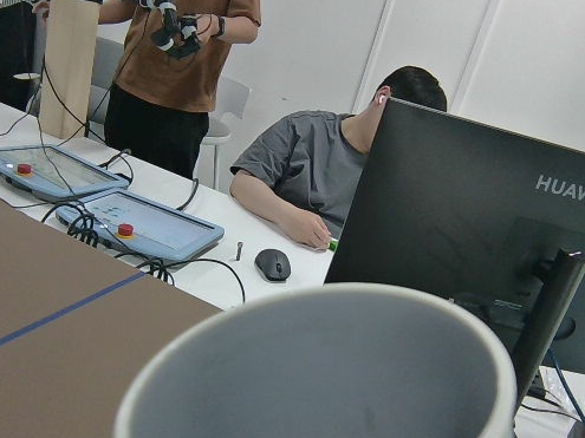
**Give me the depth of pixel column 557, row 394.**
Maybe 0.986 m.

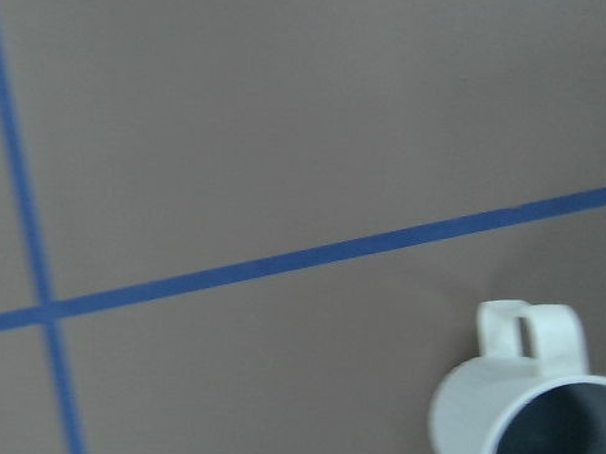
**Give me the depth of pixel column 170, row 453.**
Maybe 0.317 m.

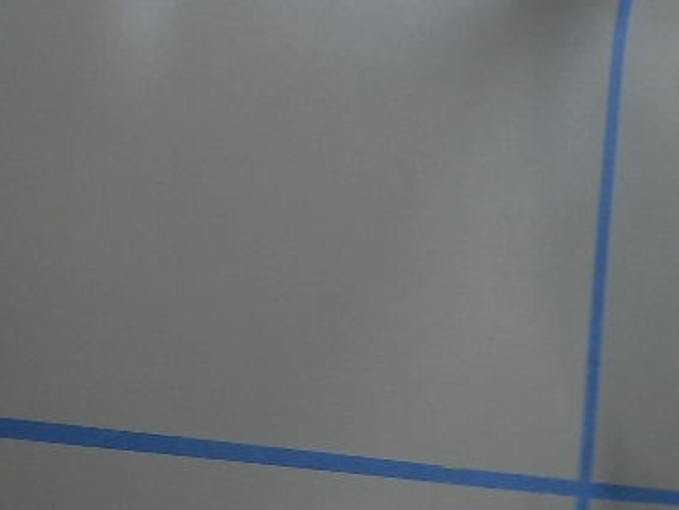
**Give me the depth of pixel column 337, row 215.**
Maybe 0.494 m.

